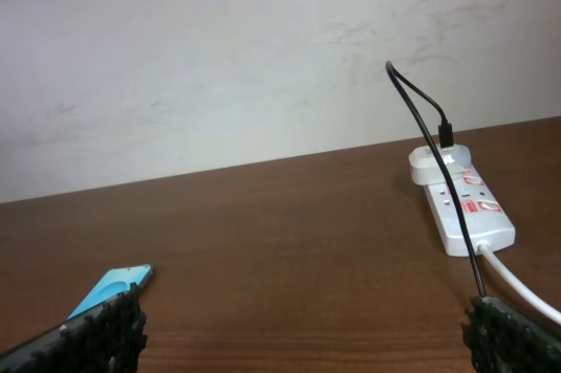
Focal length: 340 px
[INFO] the phone horizontal side vs hand: Left.
[INFO] fingertips to the phone along approach axis: 9.8 inches.
